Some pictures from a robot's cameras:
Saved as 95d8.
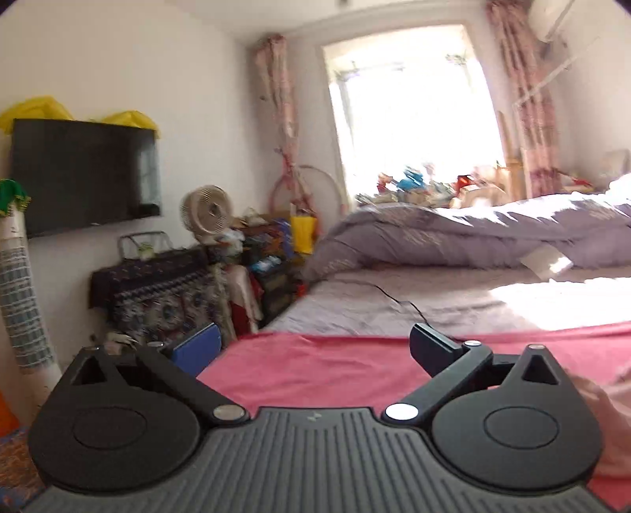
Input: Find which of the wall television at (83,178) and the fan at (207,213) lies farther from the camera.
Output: the fan
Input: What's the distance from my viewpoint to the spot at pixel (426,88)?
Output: 8.8 feet
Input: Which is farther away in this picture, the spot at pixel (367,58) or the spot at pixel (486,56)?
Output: the spot at pixel (367,58)
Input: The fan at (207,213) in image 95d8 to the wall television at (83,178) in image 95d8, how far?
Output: 2.2 feet
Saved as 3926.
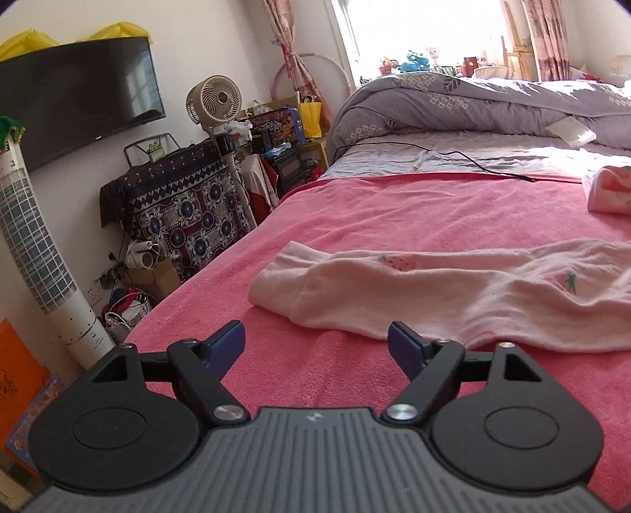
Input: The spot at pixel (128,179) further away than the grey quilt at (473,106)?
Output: yes
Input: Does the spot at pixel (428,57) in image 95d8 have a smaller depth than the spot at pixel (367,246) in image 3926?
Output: no
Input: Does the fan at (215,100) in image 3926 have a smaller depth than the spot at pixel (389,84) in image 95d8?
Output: yes
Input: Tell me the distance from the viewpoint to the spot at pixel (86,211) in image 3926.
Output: 3.2 feet
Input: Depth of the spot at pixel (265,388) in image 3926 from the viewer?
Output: 0.5 feet
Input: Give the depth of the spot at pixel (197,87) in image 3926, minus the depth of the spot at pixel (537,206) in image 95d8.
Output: 0.6 feet
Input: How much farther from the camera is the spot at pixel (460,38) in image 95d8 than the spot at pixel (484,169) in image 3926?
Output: 5.4 feet
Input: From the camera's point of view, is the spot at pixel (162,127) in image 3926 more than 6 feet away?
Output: no
